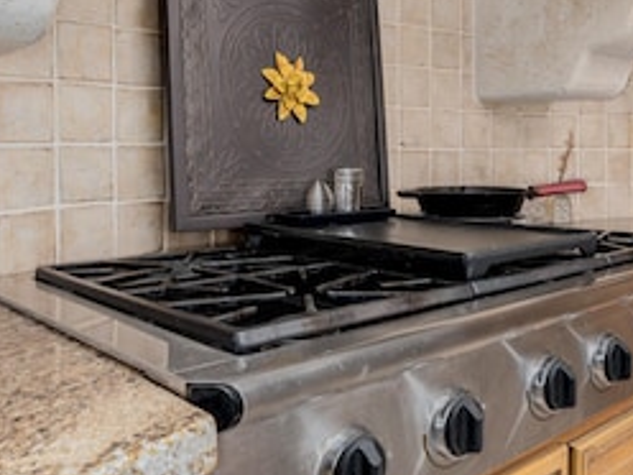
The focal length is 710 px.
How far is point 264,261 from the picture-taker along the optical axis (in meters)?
1.11

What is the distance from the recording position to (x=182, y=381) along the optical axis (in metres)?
0.60

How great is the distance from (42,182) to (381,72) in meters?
0.75

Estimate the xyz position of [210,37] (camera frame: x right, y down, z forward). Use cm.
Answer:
(-19, -37, 127)

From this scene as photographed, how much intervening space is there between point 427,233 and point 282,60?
46 centimetres

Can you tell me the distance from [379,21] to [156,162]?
0.61m

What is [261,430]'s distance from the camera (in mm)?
610

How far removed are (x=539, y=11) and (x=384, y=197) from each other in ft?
2.13

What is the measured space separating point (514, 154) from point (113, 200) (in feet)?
3.57

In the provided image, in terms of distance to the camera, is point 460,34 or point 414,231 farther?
point 460,34

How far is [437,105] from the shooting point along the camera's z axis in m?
1.72

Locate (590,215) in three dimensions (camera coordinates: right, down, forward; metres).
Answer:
(0.79, -0.07, 1.97)

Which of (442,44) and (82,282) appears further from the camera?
(442,44)

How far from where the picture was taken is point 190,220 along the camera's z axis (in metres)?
1.26

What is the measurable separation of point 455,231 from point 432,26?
2.30ft

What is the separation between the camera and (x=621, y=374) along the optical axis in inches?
39.1

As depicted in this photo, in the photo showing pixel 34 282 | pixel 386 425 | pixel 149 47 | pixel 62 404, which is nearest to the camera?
pixel 62 404

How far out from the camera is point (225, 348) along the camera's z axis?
665 mm

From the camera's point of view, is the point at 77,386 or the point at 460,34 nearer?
the point at 77,386

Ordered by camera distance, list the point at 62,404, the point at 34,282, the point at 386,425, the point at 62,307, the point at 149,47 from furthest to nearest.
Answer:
the point at 149,47
the point at 34,282
the point at 62,307
the point at 386,425
the point at 62,404

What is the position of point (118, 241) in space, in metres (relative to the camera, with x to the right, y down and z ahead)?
(-0.33, 0.00, 1.25)

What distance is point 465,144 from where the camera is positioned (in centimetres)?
177

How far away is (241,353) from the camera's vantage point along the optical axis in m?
0.65
